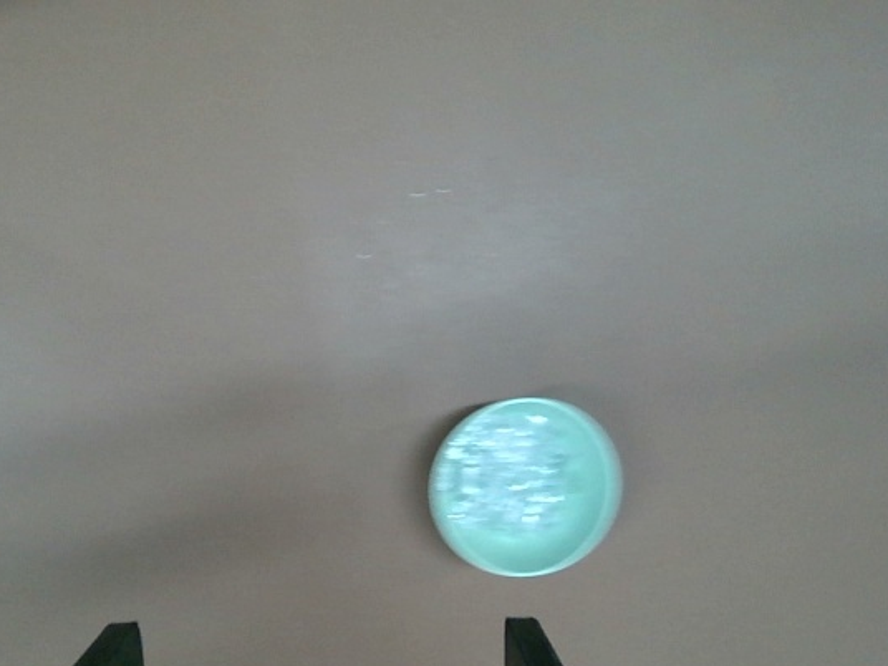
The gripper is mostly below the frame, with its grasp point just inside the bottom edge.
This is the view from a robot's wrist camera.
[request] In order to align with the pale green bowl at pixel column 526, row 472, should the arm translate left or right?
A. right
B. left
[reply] A.
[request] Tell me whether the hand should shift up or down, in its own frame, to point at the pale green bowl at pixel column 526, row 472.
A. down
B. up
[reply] A.
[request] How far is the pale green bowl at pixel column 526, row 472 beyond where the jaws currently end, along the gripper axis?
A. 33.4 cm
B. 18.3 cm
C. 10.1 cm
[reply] A.
